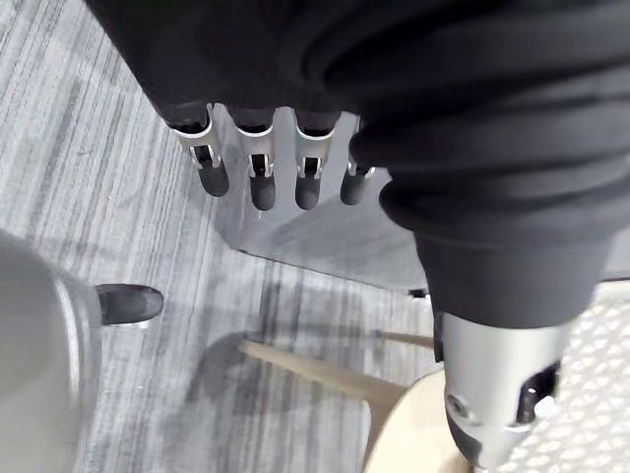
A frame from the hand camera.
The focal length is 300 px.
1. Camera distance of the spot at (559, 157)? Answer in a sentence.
The spot at (559, 157) has a depth from the camera of 4.6cm.
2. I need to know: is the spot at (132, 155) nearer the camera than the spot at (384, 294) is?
yes
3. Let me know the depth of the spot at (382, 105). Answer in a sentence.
The spot at (382, 105) has a depth from the camera of 5.8cm.
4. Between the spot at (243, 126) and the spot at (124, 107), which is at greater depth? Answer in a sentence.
Between the spot at (243, 126) and the spot at (124, 107), the more distant from the lens is the spot at (124, 107).
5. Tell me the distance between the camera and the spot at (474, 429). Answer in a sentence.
The distance from the camera to the spot at (474, 429) is 8.5cm.
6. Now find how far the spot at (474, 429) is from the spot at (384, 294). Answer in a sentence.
The distance from the spot at (384, 294) to the spot at (474, 429) is 76.9cm.
